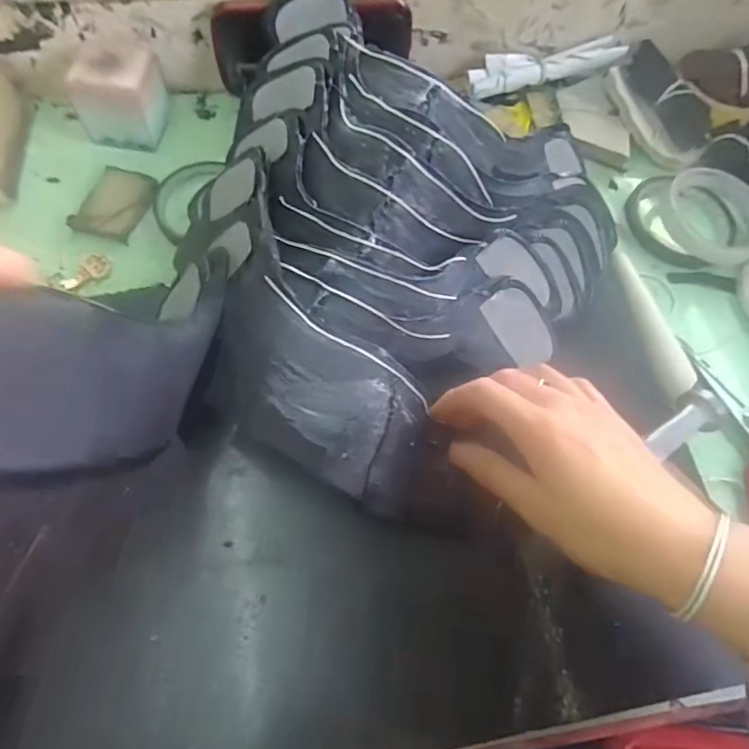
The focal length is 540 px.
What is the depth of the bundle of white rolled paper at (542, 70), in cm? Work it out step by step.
Edge pixels: (467, 81), (629, 45)
Physical size ≈ 15.1 cm
Size in pixels = √((629 − 467)² + (81 − 45)²) = 166 px
Distance = focal length × physical size ÷ size in pixels = 540 × 15.1 ÷ 166 = 49.1 cm
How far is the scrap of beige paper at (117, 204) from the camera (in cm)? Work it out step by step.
Edge pixels: (134, 172), (92, 235)
Physical size ≈ 6.0 cm
Size in pixels = √((134 − 92)² + (235 − 172)²) = 76 px
Distance = focal length × physical size ÷ size in pixels = 540 × 6.0 ÷ 76 = 42.6 cm
